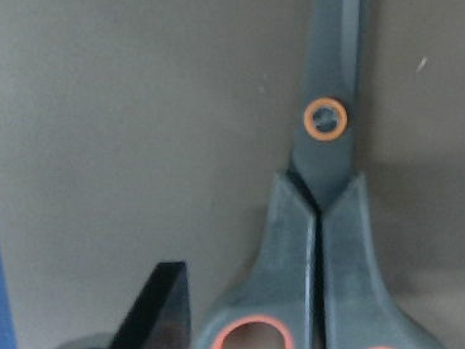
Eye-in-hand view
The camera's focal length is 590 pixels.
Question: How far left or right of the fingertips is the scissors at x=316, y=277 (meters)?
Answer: left 0.013

